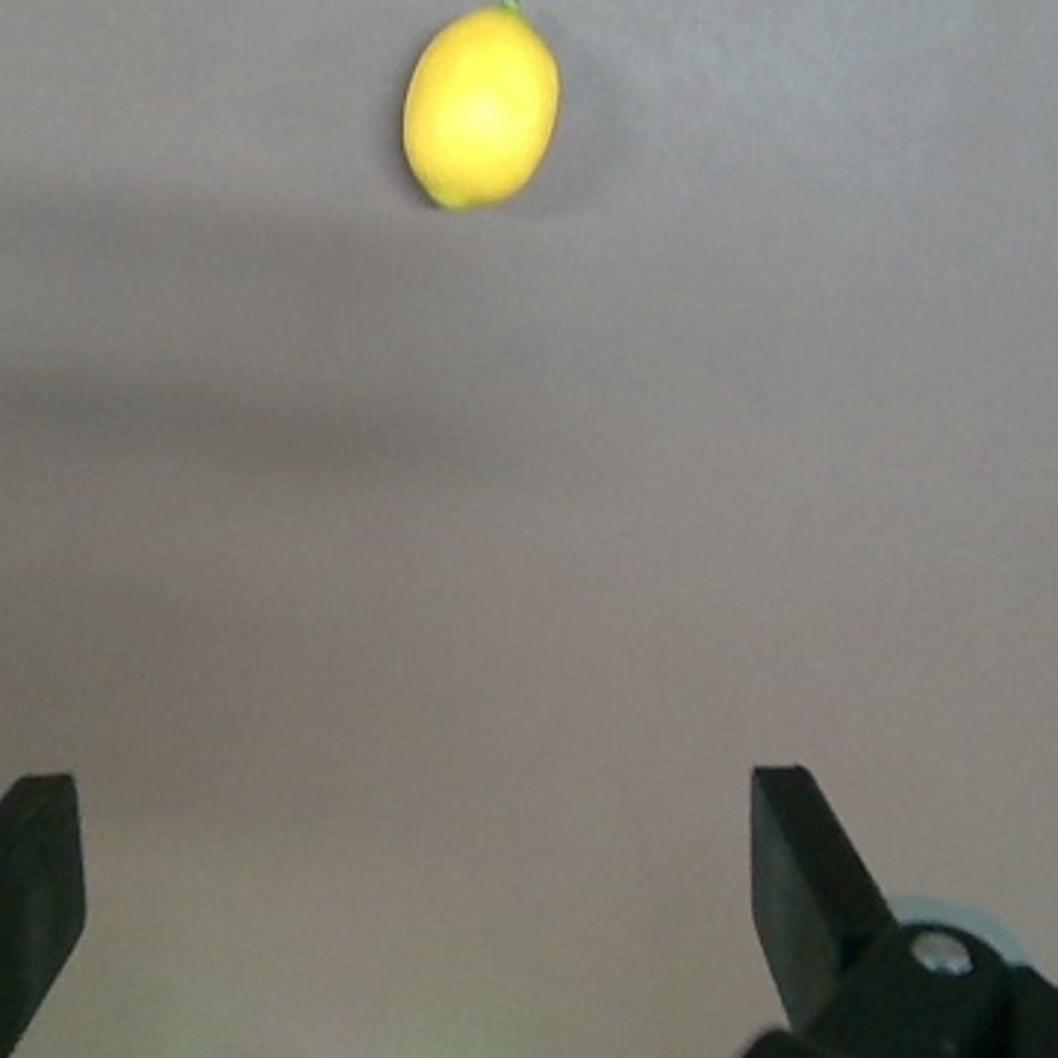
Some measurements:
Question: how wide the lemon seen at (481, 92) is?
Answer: The lemon seen at (481, 92): about 65 millimetres.

